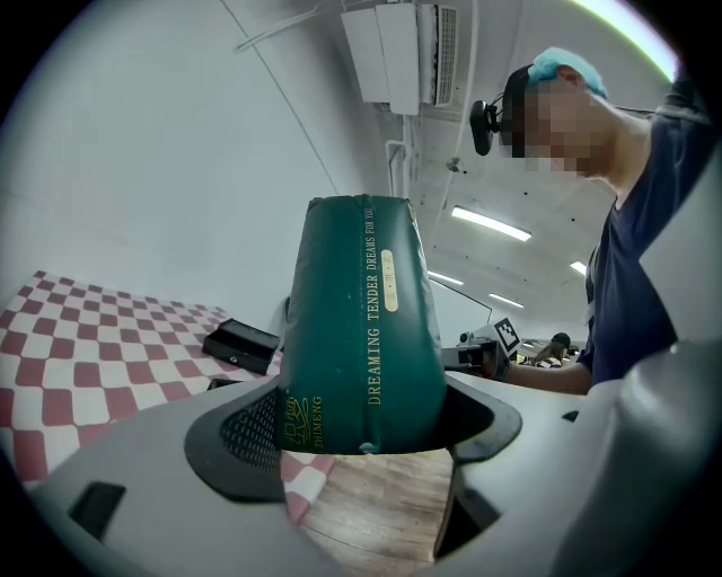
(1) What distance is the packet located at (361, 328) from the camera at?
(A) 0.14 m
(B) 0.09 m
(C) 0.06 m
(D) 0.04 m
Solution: (B)
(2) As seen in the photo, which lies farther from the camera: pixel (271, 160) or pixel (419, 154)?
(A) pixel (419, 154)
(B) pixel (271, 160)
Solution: (A)
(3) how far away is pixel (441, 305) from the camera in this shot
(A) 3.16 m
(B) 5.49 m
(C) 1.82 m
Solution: (C)
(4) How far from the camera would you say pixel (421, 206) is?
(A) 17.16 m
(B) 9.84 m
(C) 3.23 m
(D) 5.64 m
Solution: (C)
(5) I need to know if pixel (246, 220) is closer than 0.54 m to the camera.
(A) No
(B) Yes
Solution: (A)
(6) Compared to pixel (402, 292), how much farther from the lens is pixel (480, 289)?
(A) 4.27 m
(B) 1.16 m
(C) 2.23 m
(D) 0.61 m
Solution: (A)
